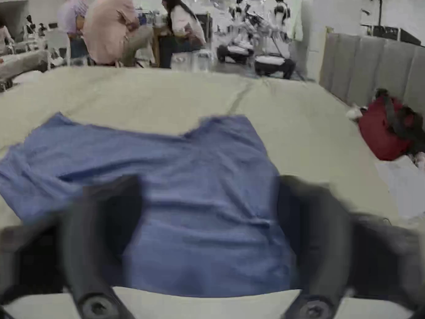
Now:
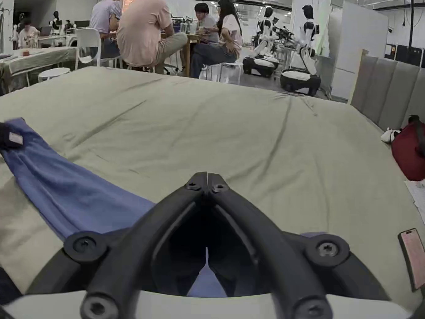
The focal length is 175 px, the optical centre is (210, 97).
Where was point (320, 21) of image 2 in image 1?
[291, 5]
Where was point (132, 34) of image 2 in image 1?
[95, 31]
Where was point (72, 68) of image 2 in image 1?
[43, 71]
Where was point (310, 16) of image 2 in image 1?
[280, 0]
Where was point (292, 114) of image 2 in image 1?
[249, 96]
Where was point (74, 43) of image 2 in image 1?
[46, 46]
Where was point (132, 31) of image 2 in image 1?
[96, 28]
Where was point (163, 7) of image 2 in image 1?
[125, 1]
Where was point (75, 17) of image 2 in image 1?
[48, 19]
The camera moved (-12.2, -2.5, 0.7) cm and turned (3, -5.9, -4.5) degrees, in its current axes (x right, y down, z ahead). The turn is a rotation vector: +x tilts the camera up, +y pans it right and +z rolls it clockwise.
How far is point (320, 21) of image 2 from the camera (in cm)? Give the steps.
Same point in image 1: (291, 5)
Lens distortion: too large to triangulate
Depth ~ 309.1 cm
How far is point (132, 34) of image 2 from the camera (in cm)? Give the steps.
Same point in image 1: (95, 31)
Lens distortion: too large to triangulate
Depth ~ 133.4 cm
